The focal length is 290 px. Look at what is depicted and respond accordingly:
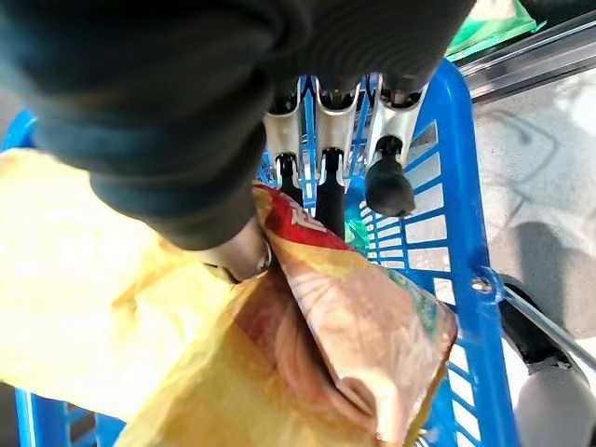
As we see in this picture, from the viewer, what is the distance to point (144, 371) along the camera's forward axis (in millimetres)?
116

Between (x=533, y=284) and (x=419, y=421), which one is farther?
(x=533, y=284)

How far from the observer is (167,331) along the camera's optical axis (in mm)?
115

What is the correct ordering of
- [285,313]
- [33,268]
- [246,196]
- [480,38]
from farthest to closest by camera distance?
[480,38] → [33,268] → [285,313] → [246,196]

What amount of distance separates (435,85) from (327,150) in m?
0.090

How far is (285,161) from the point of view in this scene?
14.6 centimetres

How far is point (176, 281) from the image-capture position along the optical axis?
0.119m

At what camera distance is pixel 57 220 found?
0.134m

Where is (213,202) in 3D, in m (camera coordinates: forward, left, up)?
(0.061, 0.014, 0.007)

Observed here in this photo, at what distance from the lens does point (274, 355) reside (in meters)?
0.087

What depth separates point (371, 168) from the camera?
12.7 centimetres

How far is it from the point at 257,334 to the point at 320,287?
0.95 inches

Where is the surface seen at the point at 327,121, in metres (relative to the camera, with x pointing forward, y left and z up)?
(0.123, -0.018, 0.049)

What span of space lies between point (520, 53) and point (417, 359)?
50.1 cm

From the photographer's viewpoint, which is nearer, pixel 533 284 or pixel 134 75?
pixel 134 75

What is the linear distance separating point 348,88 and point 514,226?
62.2cm

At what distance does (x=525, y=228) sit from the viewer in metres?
0.555
